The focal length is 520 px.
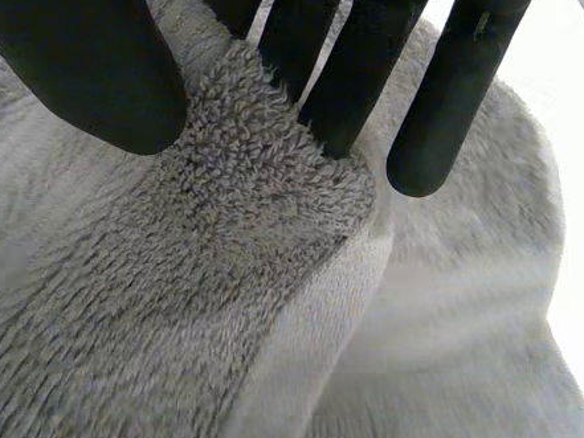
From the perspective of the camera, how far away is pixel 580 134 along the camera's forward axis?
373 millimetres

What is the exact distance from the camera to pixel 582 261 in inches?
12.07

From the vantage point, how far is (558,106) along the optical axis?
1.208 ft

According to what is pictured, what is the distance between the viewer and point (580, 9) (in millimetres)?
491

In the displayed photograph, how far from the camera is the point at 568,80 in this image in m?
0.400
